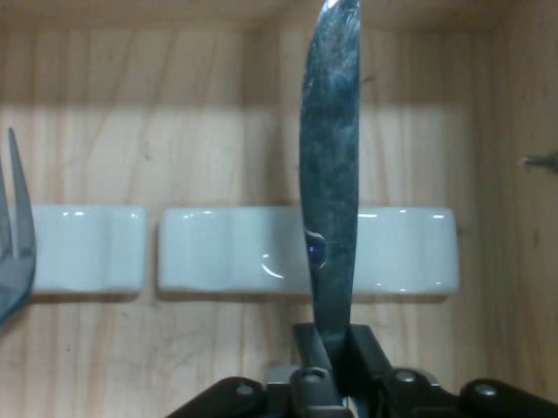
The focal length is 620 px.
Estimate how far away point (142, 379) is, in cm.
23.8
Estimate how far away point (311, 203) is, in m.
0.178
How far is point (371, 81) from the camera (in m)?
0.258
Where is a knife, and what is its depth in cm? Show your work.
Location: (329, 88)
Edges: (300, 183), (358, 184)
Size in pixels = √((358 - 300)² + (184 - 183)²) = 58 px
Actual size ≈ 1.6 cm
Distance = focal length × actual size / size in pixels = 620 × 1.6 / 58 = 17.1 cm
